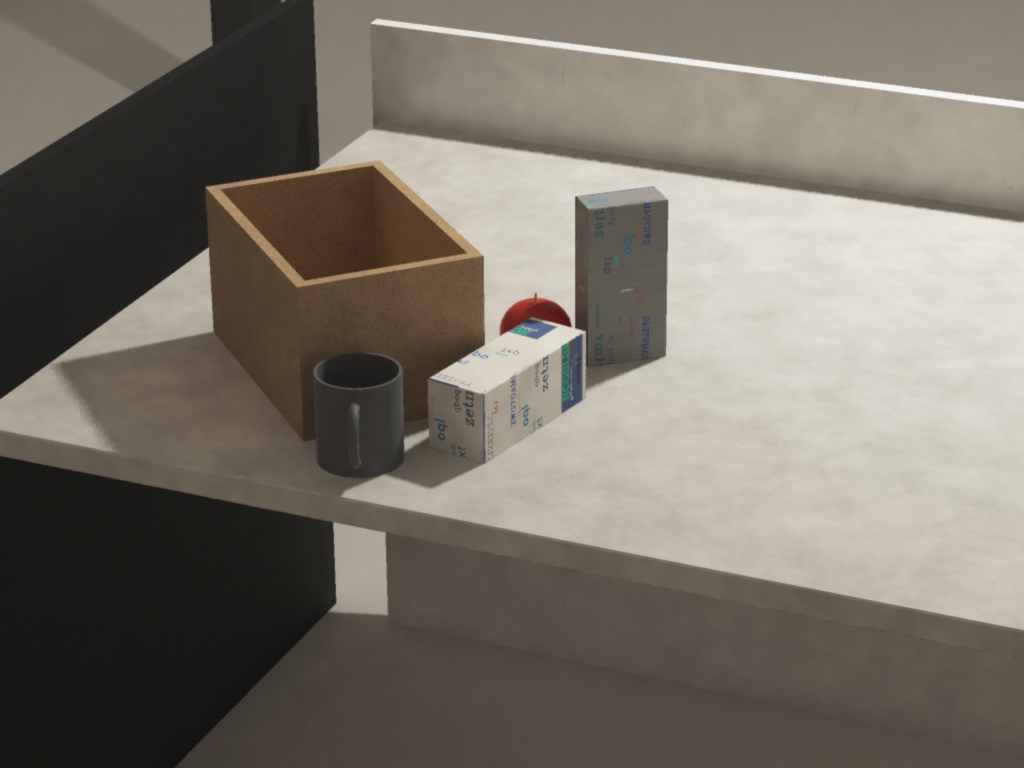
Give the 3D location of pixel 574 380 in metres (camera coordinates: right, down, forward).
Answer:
(0.065, -0.004, 3.018)

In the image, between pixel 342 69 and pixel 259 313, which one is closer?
pixel 259 313

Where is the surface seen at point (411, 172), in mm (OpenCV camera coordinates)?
(-126, -264, 3649)

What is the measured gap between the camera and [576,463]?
2.910 m

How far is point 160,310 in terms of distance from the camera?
3.264 metres

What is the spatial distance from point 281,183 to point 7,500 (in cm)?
49.6

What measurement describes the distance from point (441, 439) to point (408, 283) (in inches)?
6.31

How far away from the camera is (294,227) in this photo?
125.40 inches

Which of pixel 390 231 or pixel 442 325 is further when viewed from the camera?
pixel 390 231

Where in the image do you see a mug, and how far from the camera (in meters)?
(359, 414), 2.855 meters

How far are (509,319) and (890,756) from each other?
1038 millimetres

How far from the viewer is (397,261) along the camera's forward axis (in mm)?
3173

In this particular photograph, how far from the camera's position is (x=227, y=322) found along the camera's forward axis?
315.0 centimetres

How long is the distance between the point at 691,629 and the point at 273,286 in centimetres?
117.3

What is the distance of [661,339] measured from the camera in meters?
3.131

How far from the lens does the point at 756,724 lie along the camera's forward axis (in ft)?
12.747

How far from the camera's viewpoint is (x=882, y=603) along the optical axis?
2.649 metres

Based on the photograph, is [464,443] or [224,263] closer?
[464,443]
